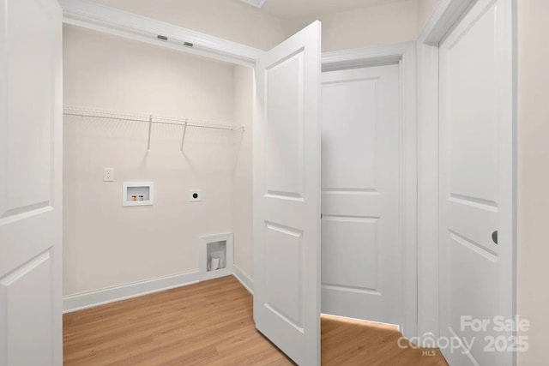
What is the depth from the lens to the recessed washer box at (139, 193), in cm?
248.6
